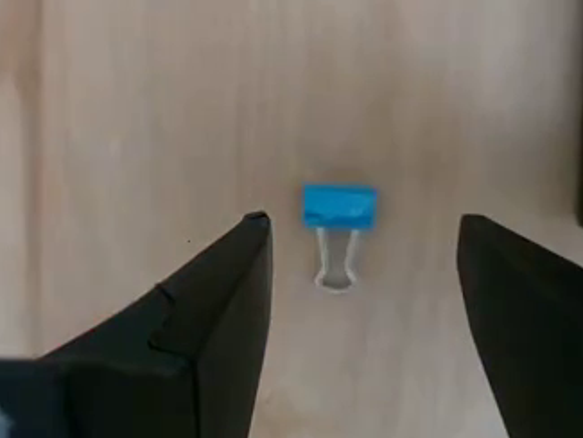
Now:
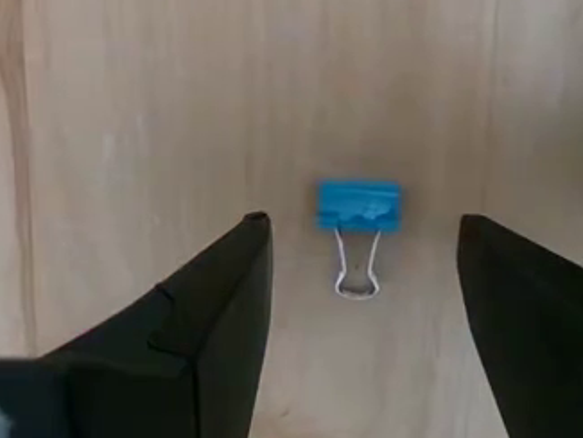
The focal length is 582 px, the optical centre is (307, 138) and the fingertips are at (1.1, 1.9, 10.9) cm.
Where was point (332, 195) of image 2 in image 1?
[316, 197]
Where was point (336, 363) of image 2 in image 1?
[315, 353]
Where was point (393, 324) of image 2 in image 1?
[367, 316]
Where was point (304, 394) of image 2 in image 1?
[285, 381]
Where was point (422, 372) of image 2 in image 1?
[393, 361]
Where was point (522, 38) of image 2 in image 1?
[482, 59]
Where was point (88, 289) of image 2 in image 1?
[91, 285]
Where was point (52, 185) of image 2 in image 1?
[61, 187]
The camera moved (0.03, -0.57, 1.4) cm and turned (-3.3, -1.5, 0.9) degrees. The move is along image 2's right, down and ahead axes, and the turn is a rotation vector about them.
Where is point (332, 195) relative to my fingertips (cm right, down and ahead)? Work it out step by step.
Match in image 1: (316, 197)
Lens distortion: small
With the camera's turn undone = (316, 197) rotated by (3.3, 1.5, -0.9) degrees = (332, 163)
Shift in y = 163 - 195 = -32 px
Pixels from centre = 163 - 138 = 25 px
Depth = (focal length · move down - pixels from centre · move ahead) / shift = (582 · (-0.57) - 25 · 1.4) / (-32) = (-331.74 - 35) / (-32) = -366.74 / (-32) = 11.5 cm
Right of the camera = (x - centre x) · depth / focal length = (332 - 307) · 11.5 / 582 = 0.5 cm
Down from the camera = (y - centre y) · depth / focal length = (195 - 138) · 11.5 / 582 = 1.1 cm
Offset = (right, down, depth) - fingertips = (0.5, 1.1, 11.5) - (1.1, 1.9, 10.9) = (-0.6, -0.8, 0.6) cm
Would the fingertips close on that exact spot? maybe
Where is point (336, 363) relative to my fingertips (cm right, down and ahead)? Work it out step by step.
Match in image 1: (315, 353)
Lens distortion: small
With the camera's turn undone = (315, 353) rotated by (3.3, 1.5, -0.9) degrees = (333, 316)
Shift in y = 316 - 363 = -47 px
Pixels from centre = 316 - 138 = 178 px
Depth = (focal length · move down - pixels from centre · move ahead) / shift = (582 · (-0.57) - 178 · 1.4) / (-47) = (-331.74 - 249.2) / (-47) = -580.94 / (-47) = 12.4 cm
Right of the camera = (x - centre x) · depth / focal length = (336 - 307) · 12.4 / 582 = 0.6 cm
Down from the camera = (y - centre y) · depth / focal length = (363 - 138) · 12.4 / 582 = 4.8 cm
Offset = (right, down, depth) - fingertips = (0.6, 4.8, 12.4) - (1.1, 1.9, 10.9) = (-0.5, 2.9, 1.5) cm
Would the fingertips close on that exact spot? no
